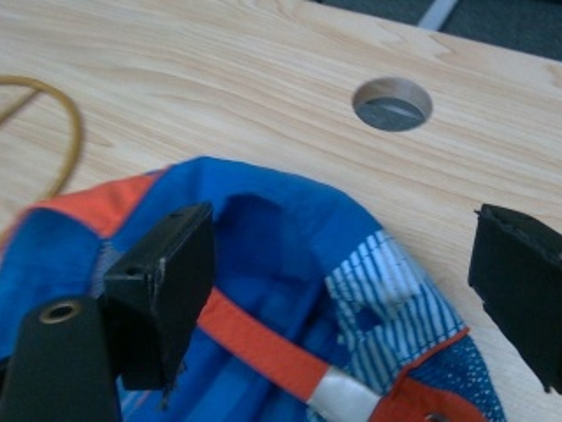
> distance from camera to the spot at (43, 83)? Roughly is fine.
27 cm.
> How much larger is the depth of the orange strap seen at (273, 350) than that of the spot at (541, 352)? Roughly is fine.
7 cm.
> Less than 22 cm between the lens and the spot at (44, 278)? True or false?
True.
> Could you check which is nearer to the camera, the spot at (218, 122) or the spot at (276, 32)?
The spot at (218, 122).
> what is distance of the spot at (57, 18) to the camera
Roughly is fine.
32 cm.
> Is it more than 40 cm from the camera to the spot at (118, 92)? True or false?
False.
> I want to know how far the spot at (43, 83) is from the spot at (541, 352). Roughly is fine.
31 cm.
